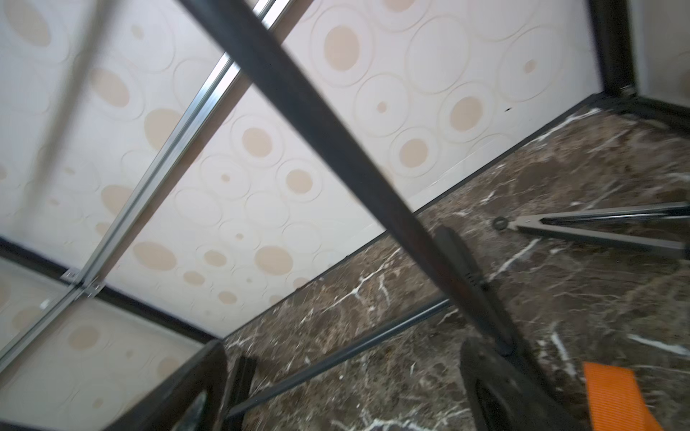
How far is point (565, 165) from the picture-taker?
36.0 centimetres

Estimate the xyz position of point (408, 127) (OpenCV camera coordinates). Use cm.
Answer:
(12.5, -15.5, 46.4)

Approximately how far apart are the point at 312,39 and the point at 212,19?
0.337 m

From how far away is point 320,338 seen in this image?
19.64 inches

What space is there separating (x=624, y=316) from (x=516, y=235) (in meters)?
0.134

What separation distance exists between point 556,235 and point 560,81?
28.7cm

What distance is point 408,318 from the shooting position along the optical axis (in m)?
0.349

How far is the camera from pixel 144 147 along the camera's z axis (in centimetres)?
47.5

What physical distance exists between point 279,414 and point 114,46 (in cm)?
65.2

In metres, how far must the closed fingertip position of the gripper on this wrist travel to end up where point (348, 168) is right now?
0.083

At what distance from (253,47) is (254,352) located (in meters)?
0.703

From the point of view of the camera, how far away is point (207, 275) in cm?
69.0

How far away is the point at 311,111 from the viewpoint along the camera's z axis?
0.119 m

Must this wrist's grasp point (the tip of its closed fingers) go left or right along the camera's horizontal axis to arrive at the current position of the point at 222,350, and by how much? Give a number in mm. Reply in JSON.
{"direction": "left", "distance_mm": 47}

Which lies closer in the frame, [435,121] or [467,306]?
[467,306]

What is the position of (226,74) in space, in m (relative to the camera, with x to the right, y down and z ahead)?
(-0.189, -0.209, 0.386)

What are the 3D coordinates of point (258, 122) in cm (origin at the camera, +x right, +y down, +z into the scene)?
(-16.0, -16.1, 45.4)

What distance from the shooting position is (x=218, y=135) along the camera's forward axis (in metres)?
0.466

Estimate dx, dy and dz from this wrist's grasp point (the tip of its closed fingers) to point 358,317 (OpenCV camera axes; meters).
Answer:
(0.027, 0.135, 0.370)

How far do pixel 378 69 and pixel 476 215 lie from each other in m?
0.286

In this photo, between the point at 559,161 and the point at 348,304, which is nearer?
the point at 559,161

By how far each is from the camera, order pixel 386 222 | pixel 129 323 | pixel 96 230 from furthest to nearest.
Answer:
pixel 129 323
pixel 96 230
pixel 386 222

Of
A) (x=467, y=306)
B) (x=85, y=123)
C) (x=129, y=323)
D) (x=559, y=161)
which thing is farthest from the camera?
(x=129, y=323)

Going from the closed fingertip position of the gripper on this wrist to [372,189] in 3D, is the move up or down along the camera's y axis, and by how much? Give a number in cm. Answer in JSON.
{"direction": "up", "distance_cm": 6.4}

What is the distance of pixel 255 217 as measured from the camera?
57.9 centimetres

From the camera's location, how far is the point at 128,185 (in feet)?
1.714

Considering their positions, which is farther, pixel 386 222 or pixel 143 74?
pixel 143 74
